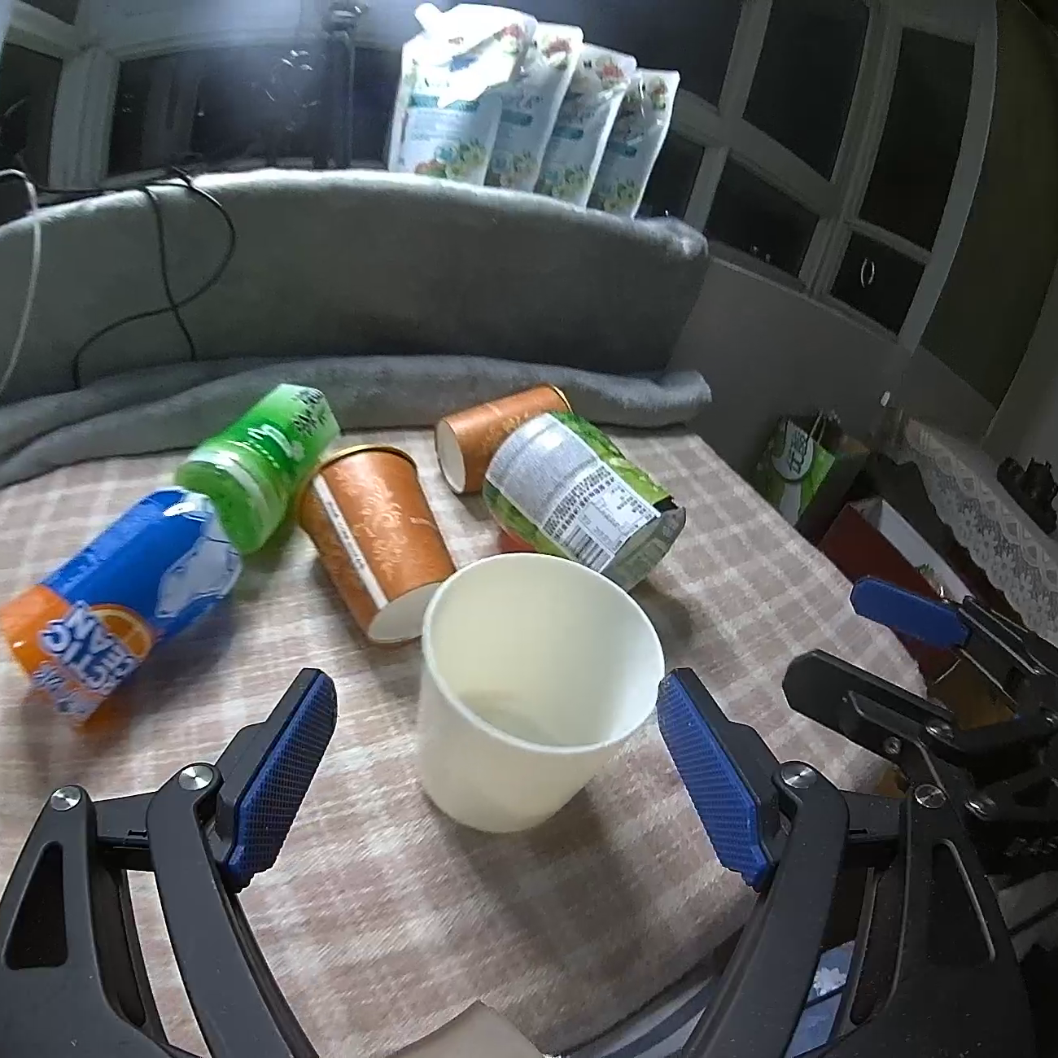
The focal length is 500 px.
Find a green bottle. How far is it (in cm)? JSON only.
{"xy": [255, 465], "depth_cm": 23.5}
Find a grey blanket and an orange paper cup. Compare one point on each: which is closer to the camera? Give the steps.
Grey blanket: at (156, 409), depth ≈ 29.3 cm
Orange paper cup: at (365, 512), depth ≈ 22.5 cm
Depths: 22.5 < 29.3
Closer to the camera: orange paper cup
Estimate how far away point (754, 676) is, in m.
0.267
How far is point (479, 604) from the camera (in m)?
0.163
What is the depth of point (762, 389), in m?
0.615
